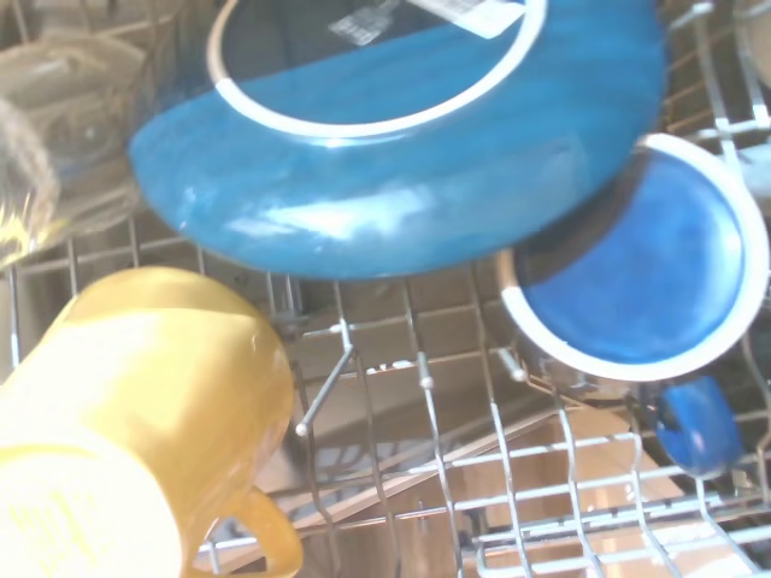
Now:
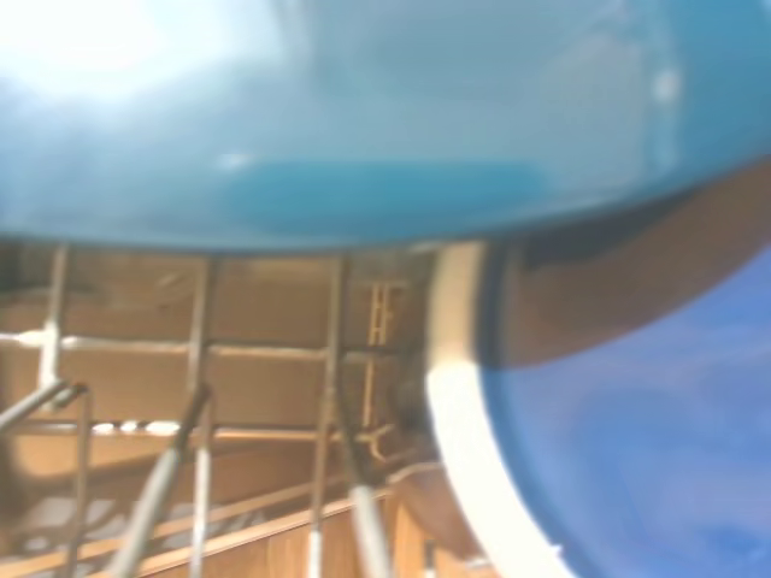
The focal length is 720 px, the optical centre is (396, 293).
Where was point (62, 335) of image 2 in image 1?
[347, 325]
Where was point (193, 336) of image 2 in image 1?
[406, 312]
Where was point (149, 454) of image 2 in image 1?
[395, 380]
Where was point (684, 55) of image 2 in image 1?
[551, 182]
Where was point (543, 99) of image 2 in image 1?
[512, 207]
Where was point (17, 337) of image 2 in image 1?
[326, 331]
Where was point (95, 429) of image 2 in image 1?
[366, 372]
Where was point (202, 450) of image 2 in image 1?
[422, 371]
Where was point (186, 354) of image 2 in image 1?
[404, 322]
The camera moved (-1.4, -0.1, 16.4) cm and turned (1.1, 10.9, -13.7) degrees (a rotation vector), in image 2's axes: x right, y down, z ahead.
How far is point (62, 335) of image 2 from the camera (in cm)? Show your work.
Same point in image 1: (347, 325)
Lens distortion: small
With the camera's turn undone = (347, 325) rotated by (-1.1, -10.9, 13.7) degrees = (199, 310)
Parallax in x = 199 − 62 = 137 px
Pixels from centre = 199 − 396 = -197 px
Depth = (focal length × move right − pixels from centre × move ahead) / parallax = (720 × (-1.4) − (-197) × 16.4) / 137 = (-1008 − (-3230.8)) / 137 = 2222.8 / 137 = 16.2 cm
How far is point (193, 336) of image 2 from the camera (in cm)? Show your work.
Same point in image 1: (406, 312)
Lens distortion: small
With the camera's turn undone = (406, 312) rotated by (-1.1, -10.9, 13.7) degrees = (262, 311)
Parallax in x = 262 − 193 = 69 px
Pixels from centre = 262 − 396 = -134 px
Depth = (focal length × move right − pixels from centre × move ahead) / parallax = (720 × (-1.4) − (-134) × 16.4) / 69 = (-1008 − (-2197.6)) / 69 = 1189.6 / 69 = 17.2 cm
